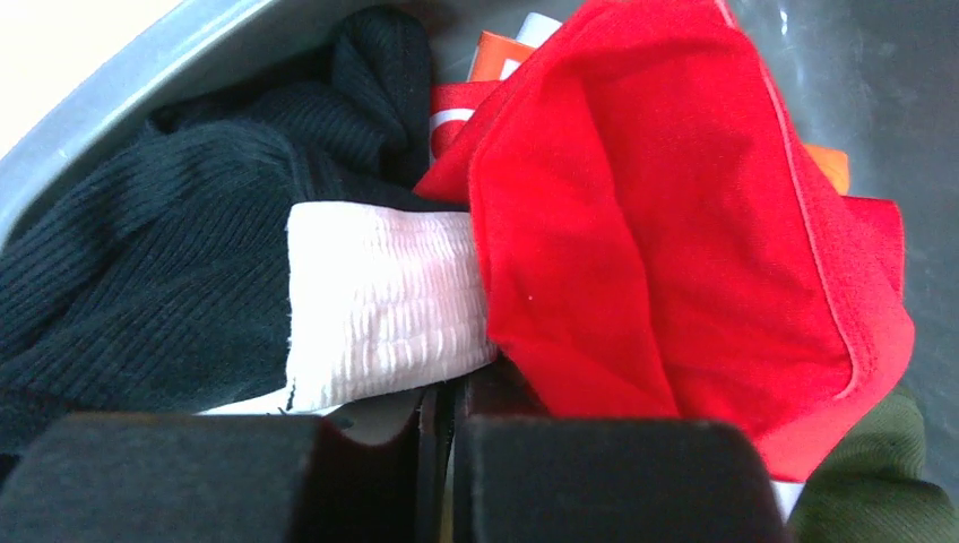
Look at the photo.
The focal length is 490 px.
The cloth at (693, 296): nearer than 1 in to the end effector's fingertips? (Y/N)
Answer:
N.
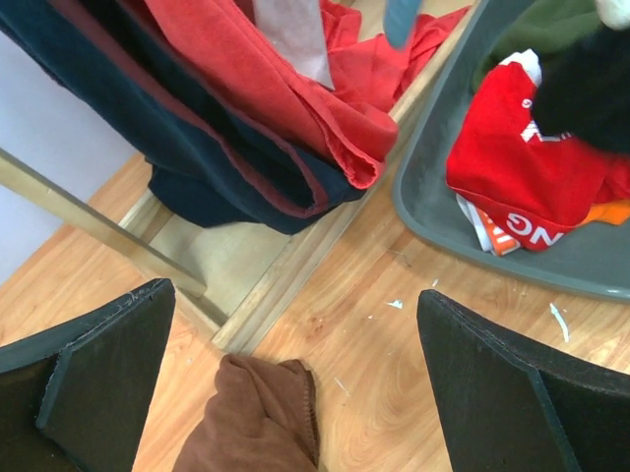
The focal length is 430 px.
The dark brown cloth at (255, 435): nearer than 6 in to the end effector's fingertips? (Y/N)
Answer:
N.
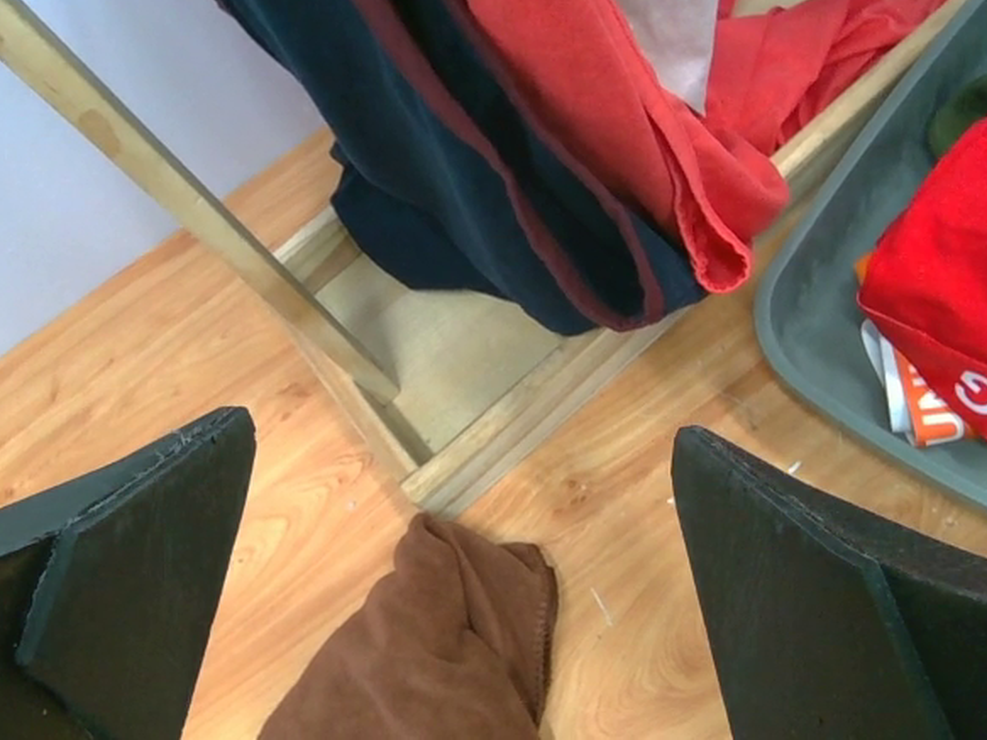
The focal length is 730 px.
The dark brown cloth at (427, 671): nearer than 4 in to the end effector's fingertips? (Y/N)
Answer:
N.
